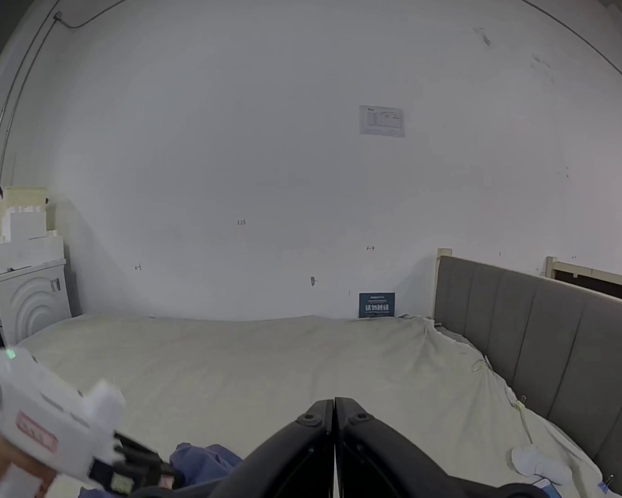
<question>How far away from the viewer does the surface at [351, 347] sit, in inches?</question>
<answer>roughly 32.8 inches</answer>
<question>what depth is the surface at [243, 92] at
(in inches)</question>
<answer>roughly 46.8 inches</answer>
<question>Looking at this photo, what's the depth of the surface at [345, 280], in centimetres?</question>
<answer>roughly 121.5 centimetres</answer>
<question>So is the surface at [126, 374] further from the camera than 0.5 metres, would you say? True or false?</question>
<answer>true</answer>
